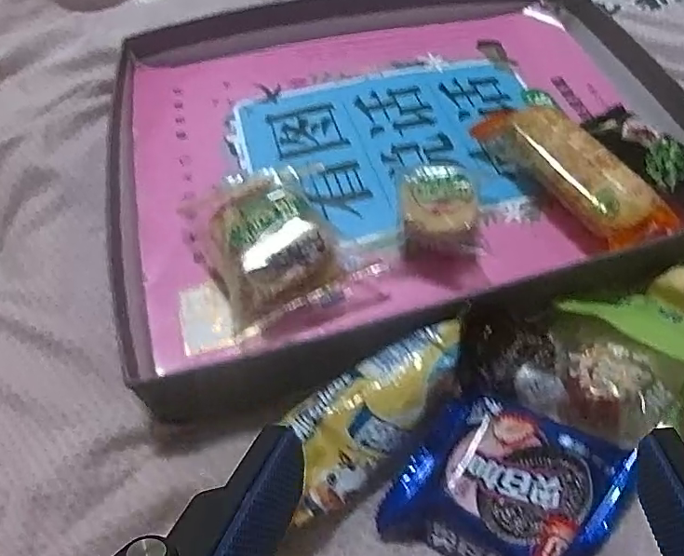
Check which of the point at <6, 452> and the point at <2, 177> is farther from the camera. The point at <2, 177>.
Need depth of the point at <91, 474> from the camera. Close to 0.190 metres.
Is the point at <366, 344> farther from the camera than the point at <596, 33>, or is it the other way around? I think the point at <596, 33>.
